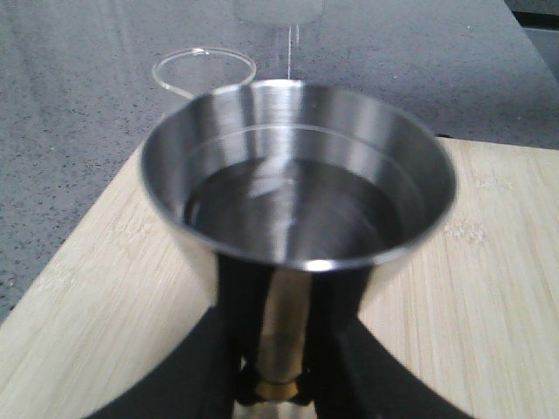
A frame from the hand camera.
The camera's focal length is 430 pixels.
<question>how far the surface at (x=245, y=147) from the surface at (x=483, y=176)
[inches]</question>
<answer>about 7.9 inches</answer>
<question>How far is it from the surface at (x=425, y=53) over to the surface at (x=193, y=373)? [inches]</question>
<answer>about 16.5 inches</answer>
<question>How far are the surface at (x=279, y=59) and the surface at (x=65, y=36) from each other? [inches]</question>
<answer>about 8.5 inches</answer>
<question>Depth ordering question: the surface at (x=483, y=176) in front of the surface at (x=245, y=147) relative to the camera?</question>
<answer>nope</answer>
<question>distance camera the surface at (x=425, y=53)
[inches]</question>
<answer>about 16.7 inches</answer>
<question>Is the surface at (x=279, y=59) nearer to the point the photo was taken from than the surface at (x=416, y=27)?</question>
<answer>yep</answer>
